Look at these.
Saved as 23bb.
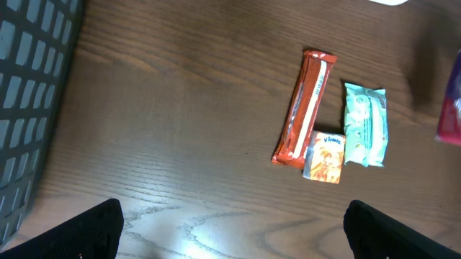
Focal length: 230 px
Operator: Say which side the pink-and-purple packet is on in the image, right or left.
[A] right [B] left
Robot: A
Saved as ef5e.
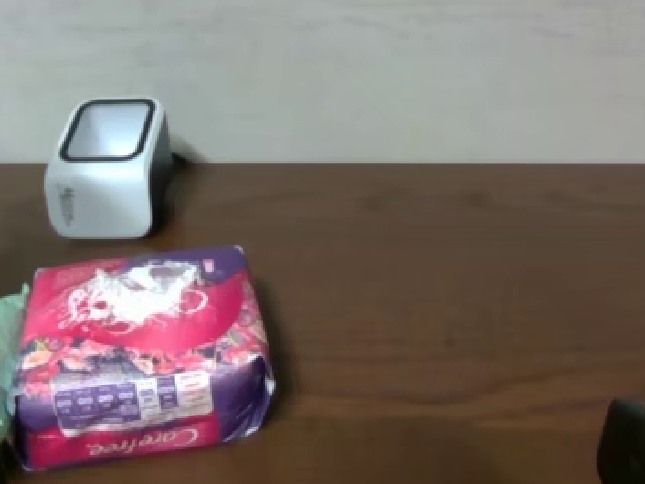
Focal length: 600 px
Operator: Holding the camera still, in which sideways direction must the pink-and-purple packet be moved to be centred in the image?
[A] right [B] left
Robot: A
